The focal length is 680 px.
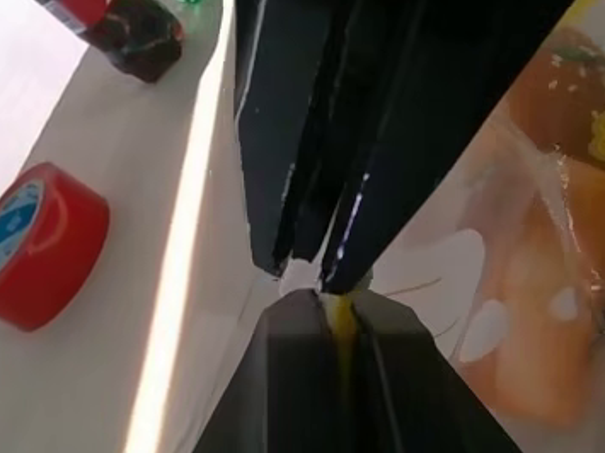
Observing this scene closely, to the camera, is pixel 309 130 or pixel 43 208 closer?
pixel 309 130

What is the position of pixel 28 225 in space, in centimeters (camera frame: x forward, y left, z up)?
(44.0, 18.1, 0.0)

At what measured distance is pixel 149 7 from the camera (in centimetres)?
54.2

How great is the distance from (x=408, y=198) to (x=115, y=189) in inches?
17.69

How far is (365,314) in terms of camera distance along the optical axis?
7.9 centimetres

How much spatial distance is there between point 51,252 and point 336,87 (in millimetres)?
406

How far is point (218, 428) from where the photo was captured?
6.9 centimetres

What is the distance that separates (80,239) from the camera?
451 millimetres

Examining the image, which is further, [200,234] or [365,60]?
[200,234]

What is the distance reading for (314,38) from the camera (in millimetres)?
66

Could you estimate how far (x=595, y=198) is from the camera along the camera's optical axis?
17.8 centimetres

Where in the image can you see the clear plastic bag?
(571, 208)

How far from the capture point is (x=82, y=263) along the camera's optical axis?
0.450 m

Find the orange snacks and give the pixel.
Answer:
[554, 305]

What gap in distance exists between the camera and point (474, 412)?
0.228 ft

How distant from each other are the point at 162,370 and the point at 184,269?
0.063 meters

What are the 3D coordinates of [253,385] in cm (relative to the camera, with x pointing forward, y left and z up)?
(7.1, 0.5, -1.7)

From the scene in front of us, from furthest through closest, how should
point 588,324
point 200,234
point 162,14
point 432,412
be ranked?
1. point 162,14
2. point 200,234
3. point 588,324
4. point 432,412

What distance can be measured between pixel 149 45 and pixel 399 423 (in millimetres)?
521
